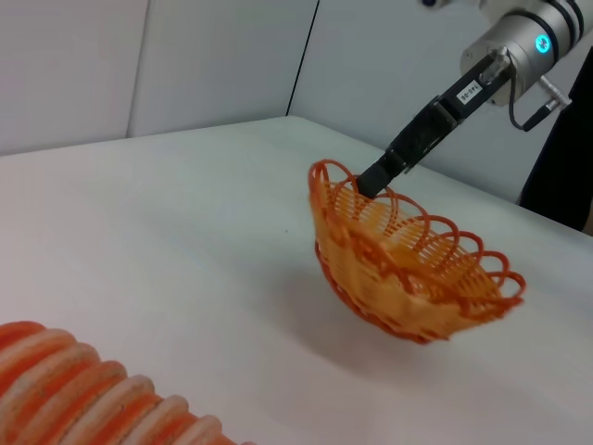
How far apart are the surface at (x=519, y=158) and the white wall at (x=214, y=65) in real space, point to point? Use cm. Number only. 41.8
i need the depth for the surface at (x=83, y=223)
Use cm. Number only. 40.1
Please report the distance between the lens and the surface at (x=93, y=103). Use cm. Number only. 51.8
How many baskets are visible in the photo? One basket
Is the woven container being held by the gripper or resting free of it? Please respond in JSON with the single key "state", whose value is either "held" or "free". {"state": "held"}
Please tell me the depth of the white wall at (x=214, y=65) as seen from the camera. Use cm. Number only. 65.4
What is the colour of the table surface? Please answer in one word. White
